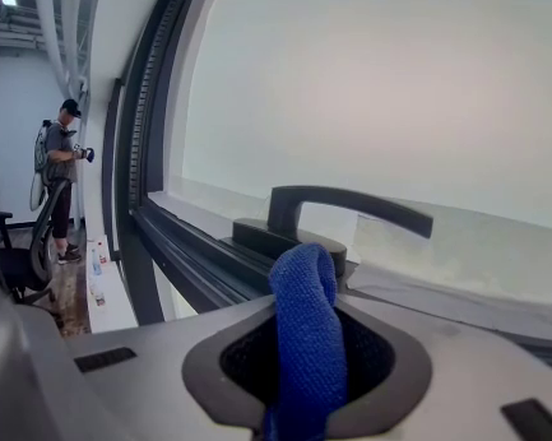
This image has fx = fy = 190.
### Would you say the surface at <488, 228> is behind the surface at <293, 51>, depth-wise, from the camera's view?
no

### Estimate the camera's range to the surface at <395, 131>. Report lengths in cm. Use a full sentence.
From the viewpoint of this photo, the surface at <395, 131> is 11.4 cm away.

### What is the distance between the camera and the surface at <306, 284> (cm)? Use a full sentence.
The camera is separated from the surface at <306, 284> by 7.9 cm.

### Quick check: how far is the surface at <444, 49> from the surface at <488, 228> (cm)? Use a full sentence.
The surface at <444, 49> and the surface at <488, 228> are 13.5 cm apart.

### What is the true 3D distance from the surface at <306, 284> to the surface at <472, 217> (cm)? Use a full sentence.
distance from the surface at <306, 284> to the surface at <472, 217> is roughly 11.8 cm

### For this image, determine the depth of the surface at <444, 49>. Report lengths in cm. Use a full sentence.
The surface at <444, 49> appears at a camera distance of 7.3 cm.

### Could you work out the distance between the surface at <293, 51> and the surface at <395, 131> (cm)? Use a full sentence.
The straight-line distance between the surface at <293, 51> and the surface at <395, 131> is 14.7 cm.

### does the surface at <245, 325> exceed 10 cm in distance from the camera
no

